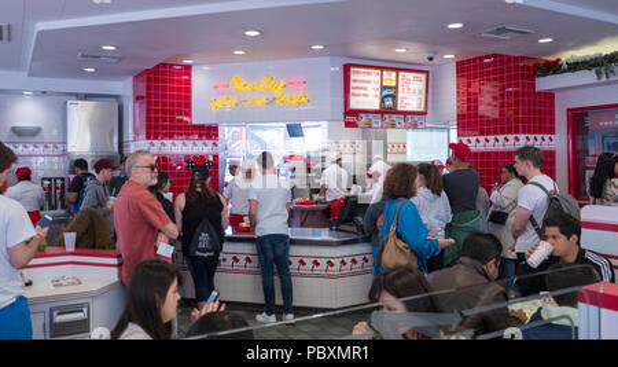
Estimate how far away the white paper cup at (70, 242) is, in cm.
395.2
